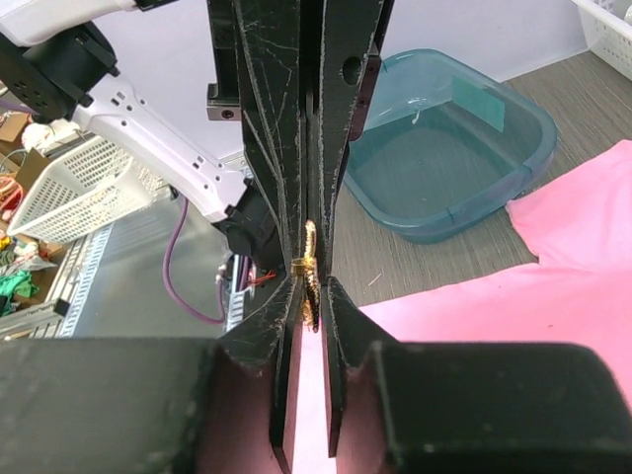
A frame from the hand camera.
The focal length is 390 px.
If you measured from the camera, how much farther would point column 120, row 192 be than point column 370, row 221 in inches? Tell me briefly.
It's 8.7in farther away.
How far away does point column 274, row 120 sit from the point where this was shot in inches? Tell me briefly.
Roughly 5.4in from the viewpoint.
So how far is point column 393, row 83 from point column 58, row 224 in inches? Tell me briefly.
Close to 30.1in.
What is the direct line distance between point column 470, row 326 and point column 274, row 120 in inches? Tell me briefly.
Around 14.9in, point to point.
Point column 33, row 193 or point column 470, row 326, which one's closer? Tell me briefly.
Point column 470, row 326, by the look of it.
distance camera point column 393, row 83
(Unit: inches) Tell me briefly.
26.8in or so.
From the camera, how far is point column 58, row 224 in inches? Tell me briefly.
It's roughly 33.3in from the lens.
